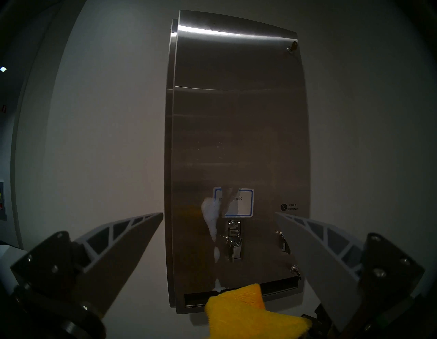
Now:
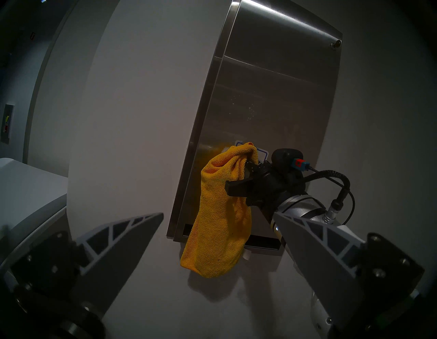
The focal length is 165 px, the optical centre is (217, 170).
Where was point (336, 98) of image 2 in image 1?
[309, 103]
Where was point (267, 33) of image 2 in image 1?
[214, 60]
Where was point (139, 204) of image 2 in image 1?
[130, 281]
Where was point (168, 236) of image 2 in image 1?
[171, 306]
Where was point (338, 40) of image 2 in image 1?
[293, 41]
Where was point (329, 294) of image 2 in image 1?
on the gripper
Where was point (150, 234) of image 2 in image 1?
on the gripper
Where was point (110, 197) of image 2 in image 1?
hidden
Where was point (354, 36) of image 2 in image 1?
[309, 29]
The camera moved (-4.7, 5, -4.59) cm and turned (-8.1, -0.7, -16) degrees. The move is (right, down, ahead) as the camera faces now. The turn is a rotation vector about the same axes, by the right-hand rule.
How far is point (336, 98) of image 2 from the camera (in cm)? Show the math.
In image 1: (309, 103)
Lens distortion: too large to triangulate
Depth by eye ~ 44.9 cm
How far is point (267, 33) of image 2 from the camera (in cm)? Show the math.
In image 1: (214, 60)
Lens distortion: too large to triangulate
Depth by eye ~ 33.4 cm
